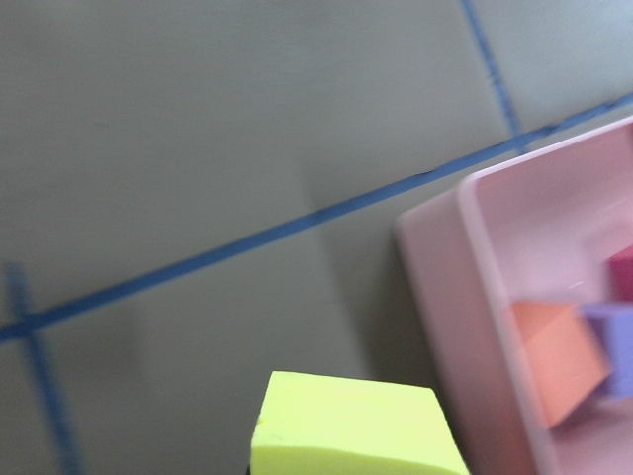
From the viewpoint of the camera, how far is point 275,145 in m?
0.34

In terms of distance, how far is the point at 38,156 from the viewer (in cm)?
29.1

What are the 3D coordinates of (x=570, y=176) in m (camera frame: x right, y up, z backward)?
(0.223, 0.056, -0.404)

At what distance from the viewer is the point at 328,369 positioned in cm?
32.6

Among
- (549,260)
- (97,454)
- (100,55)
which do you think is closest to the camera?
(97,454)

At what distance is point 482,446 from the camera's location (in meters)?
0.33

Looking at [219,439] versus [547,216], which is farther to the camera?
[547,216]

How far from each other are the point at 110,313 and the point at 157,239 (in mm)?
55

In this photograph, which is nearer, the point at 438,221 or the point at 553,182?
the point at 438,221

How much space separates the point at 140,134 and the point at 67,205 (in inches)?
2.59

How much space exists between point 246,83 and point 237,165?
0.06m

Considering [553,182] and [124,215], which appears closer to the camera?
[124,215]

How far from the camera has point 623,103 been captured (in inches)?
17.18

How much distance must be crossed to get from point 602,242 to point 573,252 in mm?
35

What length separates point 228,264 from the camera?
0.32 meters

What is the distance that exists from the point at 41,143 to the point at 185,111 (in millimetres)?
93

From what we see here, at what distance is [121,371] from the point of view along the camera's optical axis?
28.9 centimetres

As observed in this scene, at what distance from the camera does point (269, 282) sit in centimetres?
32.2

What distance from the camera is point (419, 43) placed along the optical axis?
38.2 cm

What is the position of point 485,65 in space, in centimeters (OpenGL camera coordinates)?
(14.5, 15.1, -39.7)

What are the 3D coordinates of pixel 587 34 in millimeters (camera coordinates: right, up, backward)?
(258, 196, -435)

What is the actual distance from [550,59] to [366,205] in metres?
0.23

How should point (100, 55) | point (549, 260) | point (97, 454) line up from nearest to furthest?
point (97, 454), point (100, 55), point (549, 260)
